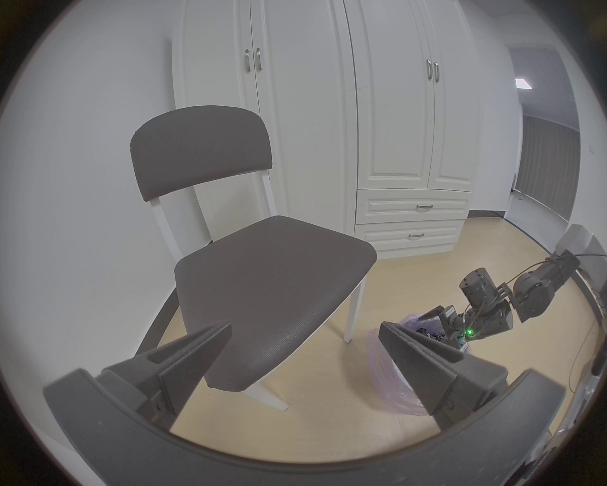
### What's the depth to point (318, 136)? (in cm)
60.3

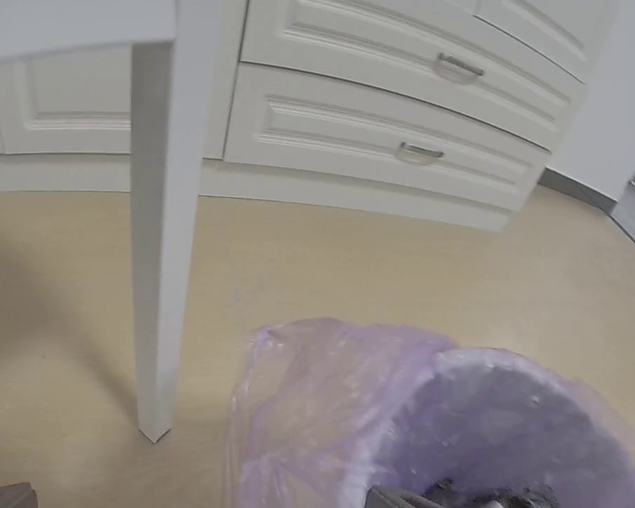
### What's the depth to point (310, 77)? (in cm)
60.9

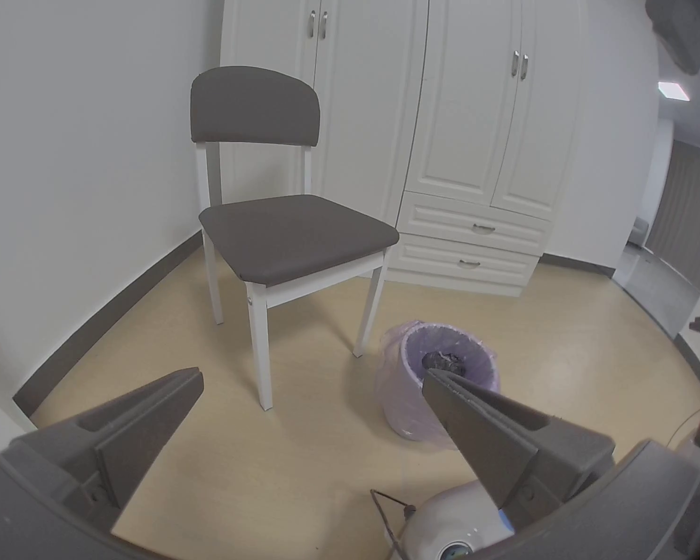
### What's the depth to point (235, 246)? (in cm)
38.9

